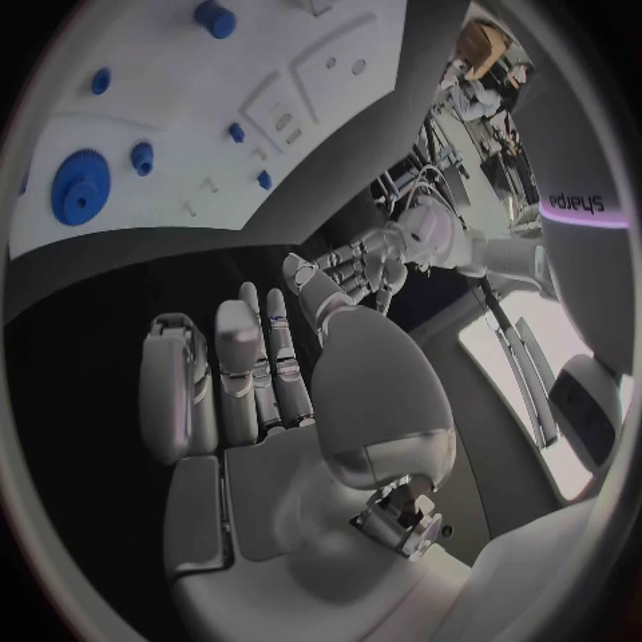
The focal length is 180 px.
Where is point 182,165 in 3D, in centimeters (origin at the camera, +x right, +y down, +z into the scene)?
(-13.8, -12.9, 13.0)

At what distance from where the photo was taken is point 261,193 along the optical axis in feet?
0.92

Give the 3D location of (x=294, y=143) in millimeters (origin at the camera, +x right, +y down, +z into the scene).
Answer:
(-31, -207, 215)

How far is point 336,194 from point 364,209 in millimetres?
807

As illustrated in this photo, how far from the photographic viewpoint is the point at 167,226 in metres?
0.18

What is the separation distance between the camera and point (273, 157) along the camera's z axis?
0.22 m

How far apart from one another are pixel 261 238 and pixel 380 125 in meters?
0.38

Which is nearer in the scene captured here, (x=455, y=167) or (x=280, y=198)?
(x=280, y=198)

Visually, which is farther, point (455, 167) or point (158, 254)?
point (455, 167)

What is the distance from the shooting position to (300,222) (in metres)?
0.56

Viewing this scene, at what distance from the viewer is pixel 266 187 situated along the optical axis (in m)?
0.24

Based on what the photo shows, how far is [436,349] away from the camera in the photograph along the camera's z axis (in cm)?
225.0

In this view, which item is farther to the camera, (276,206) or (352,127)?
(276,206)

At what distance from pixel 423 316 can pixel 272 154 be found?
3191mm

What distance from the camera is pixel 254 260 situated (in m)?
0.96

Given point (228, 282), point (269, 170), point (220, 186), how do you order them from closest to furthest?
point (220, 186) < point (269, 170) < point (228, 282)

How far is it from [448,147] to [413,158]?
833 mm

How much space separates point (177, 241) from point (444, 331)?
121.28 inches

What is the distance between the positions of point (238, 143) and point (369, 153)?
0.39 meters

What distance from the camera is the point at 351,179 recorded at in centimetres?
49.6

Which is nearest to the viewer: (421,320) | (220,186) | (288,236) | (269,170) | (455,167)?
(220,186)

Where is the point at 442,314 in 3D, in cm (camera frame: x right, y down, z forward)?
(214.5, -7.8, 262.6)

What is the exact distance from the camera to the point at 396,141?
0.40 metres
